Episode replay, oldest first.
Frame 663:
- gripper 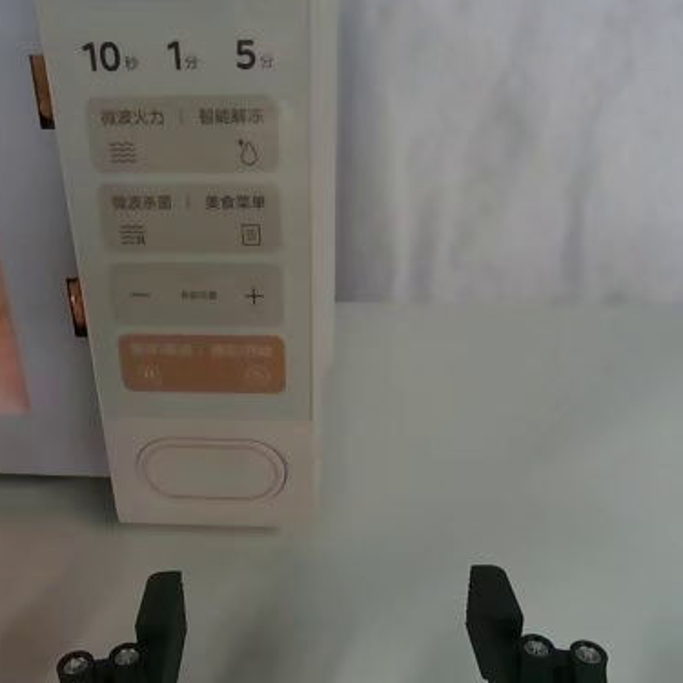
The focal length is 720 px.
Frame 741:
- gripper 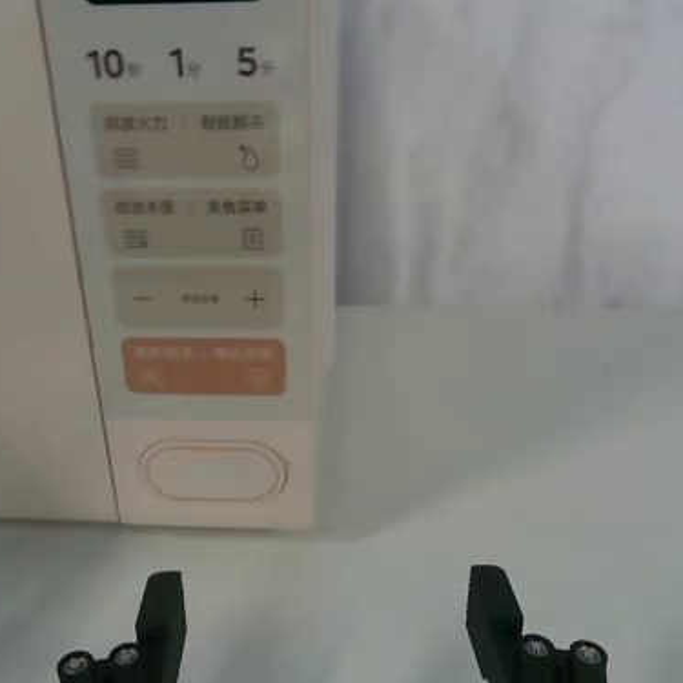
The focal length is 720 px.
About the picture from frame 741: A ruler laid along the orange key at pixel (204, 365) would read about 5.8 centimeters.
